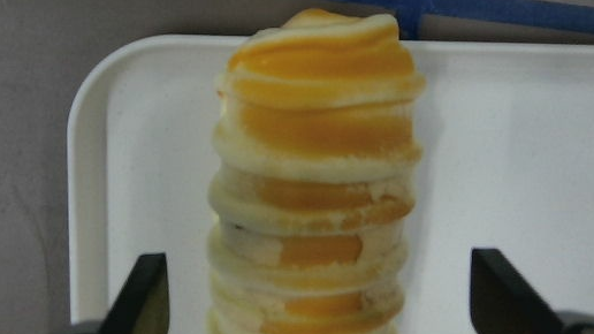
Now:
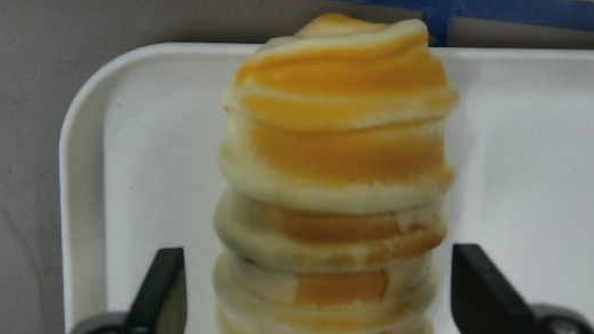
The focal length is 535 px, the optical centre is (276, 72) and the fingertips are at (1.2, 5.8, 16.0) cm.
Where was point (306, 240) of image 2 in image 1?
[290, 207]
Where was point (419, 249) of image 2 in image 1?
[389, 217]
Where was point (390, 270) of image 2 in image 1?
[363, 235]
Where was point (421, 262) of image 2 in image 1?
[392, 229]
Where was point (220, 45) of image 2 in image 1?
[213, 37]
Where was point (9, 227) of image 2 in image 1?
[19, 204]
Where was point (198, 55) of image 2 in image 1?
[194, 46]
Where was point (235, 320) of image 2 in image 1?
[226, 283]
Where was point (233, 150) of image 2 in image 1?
[225, 128]
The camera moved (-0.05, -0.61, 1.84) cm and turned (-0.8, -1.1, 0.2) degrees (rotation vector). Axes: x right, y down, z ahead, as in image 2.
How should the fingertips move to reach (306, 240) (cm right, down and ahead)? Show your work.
Same point in image 1: (290, 207)
Lens distortion: small
Corrected for the turn = (290, 207) rotated by (0.8, 1.1, -0.2) degrees = (301, 199)
Parallax in y = 199 - 240 = -41 px
Pixels from centre = 199 - 72 = 127 px
Depth = (focal length * move down - pixels from centre * move ahead) / parallax = (535 * (-0.61) - 127 * 1.84) / (-41) = (-326.35 - 233.68) / (-41) = -560.03 / (-41) = 13.7 cm
Right of the camera = (x - centre x) * depth / focal length = (306 - 276) * 13.7 / 535 = 0.8 cm
Down from the camera = (y - centre y) * depth / focal length = (240 - 72) * 13.7 / 535 = 4.3 cm
Offset = (right, down, depth) - fingertips = (0.8, 4.3, 13.7) - (1.2, 5.8, 16.0) = (-0.4, -1.5, -2.3) cm
Between the fingers? maybe
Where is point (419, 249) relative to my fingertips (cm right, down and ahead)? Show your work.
Same point in image 1: (389, 217)
Lens distortion: small
Corrected for the turn = (389, 217) rotated by (0.8, 1.1, -0.2) degrees = (400, 209)
Parallax in y = 209 - 249 = -40 px
Pixels from centre = 209 - 72 = 137 px
Depth = (focal length * move down - pixels from centre * move ahead) / parallax = (535 * (-0.61) - 137 * 1.84) / (-40) = (-326.35 - 252.08) / (-40) = -578.43 / (-40) = 14.5 cm
Right of the camera = (x - centre x) * depth / focal length = (419 - 276) * 14.5 / 535 = 3.9 cm
Down from the camera = (y - centre y) * depth / focal length = (249 - 72) * 14.5 / 535 = 4.8 cm
Offset = (right, down, depth) - fingertips = (3.9, 4.8, 14.5) - (1.2, 5.8, 16.0) = (2.7, -1.0, -1.5) cm
Between the fingers? maybe
